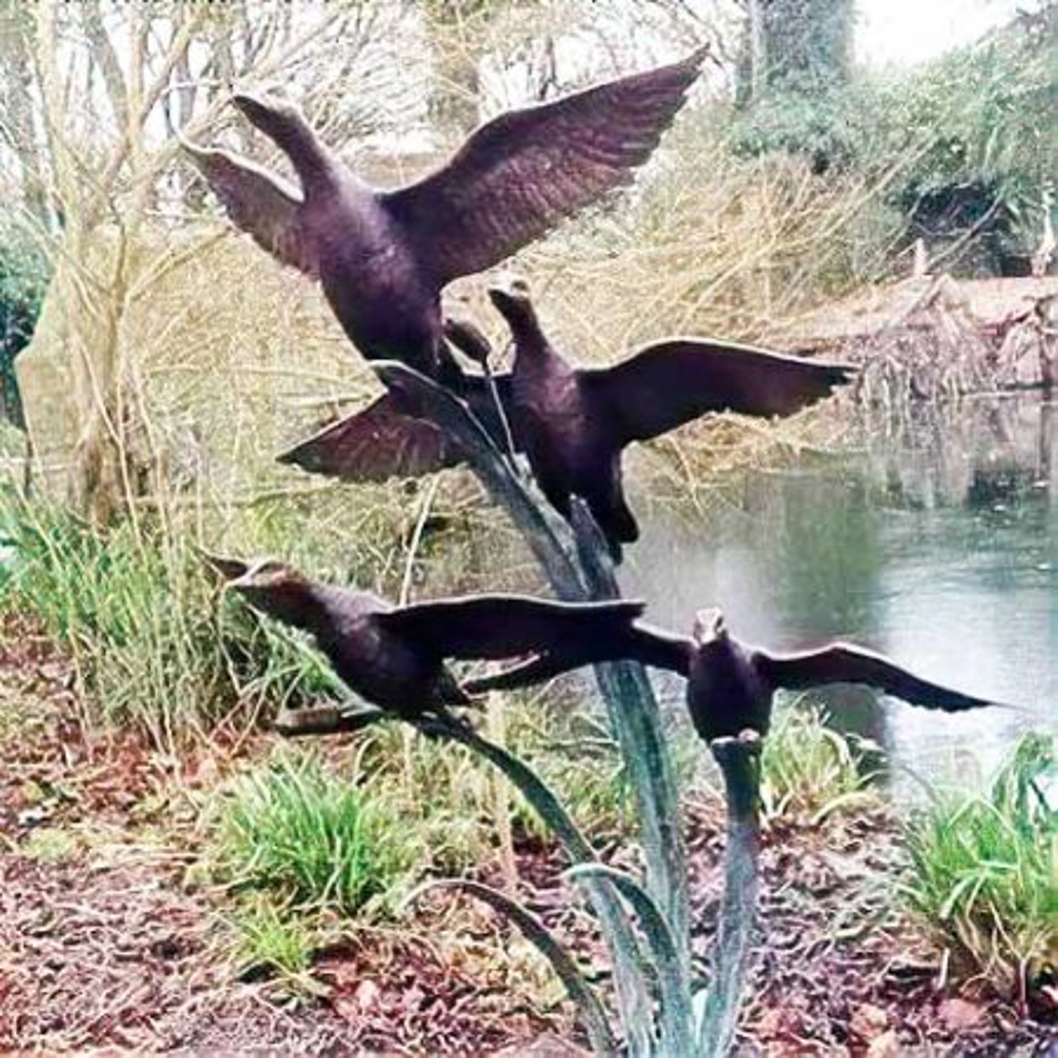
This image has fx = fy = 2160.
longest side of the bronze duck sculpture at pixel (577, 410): 0.74 m
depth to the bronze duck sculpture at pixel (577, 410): 2.76 m
